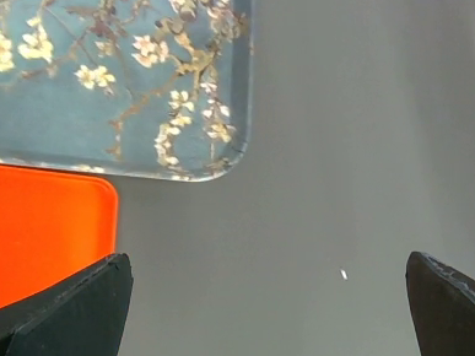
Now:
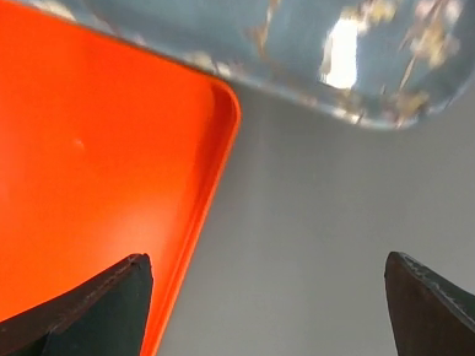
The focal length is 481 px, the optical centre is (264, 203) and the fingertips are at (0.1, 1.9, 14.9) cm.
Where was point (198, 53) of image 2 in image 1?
[80, 165]
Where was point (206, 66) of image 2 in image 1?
[87, 170]
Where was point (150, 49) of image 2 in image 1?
[51, 168]
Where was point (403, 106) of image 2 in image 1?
[215, 167]
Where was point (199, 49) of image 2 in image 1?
[81, 163]
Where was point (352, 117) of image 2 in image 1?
[184, 178]
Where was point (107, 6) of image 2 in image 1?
[20, 152]
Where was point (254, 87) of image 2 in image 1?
[119, 175]
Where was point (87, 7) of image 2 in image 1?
[8, 155]
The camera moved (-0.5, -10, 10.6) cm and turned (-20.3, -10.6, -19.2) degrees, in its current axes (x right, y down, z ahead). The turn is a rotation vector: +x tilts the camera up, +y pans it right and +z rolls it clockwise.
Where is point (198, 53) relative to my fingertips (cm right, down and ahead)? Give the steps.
Match in image 1: (80, 165)
Lens distortion: small
With the camera's turn undone = (80, 165) rotated by (20.3, 10.6, 19.2) degrees = (214, -60)
Disparity in y = -60 - 53 = -113 px
Pixels from centre = -60 - 203 = -263 px
Depth = (focal length * move down - pixels from centre * move ahead) / disparity = (481 * (-10) - (-263) * 10.6) / (-113) = (-4810 - (-2787.8)) / (-113) = -2022.2 / (-113) = 17.9 cm
Right of the camera = (x - centre x) * depth / focal length = (198 - 264) * 17.9 / 481 = -2.5 cm
Down from the camera = (y - centre y) * depth / focal length = (53 - 203) * 17.9 / 481 = -5.6 cm
From the fingertips = (right, down, depth) - fingertips = (-2.5, -5.6, 17.9) - (0.1, 1.9, 14.9) = (-2.6, -7.5, 3.0) cm
Between the fingers? no
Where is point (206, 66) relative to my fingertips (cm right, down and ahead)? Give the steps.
Match in image 1: (87, 170)
Lens distortion: small
With the camera's turn undone = (87, 170) rotated by (20.3, 10.6, 19.2) degrees = (219, -52)
Disparity in y = -52 - 66 = -118 px
Pixels from centre = -52 - 203 = -255 px
Depth = (focal length * move down - pixels from centre * move ahead) / disparity = (481 * (-10) - (-255) * 10.6) / (-118) = (-4810 - (-2703)) / (-118) = -2107 / (-118) = 17.9 cm
Right of the camera = (x - centre x) * depth / focal length = (206 - 264) * 17.9 / 481 = -2.2 cm
Down from the camera = (y - centre y) * depth / focal length = (66 - 203) * 17.9 / 481 = -5.1 cm
From the fingertips = (right, down, depth) - fingertips = (-2.2, -5.1, 17.9) - (0.1, 1.9, 14.9) = (-2.3, -7.0, 3.0) cm
Between the fingers? no
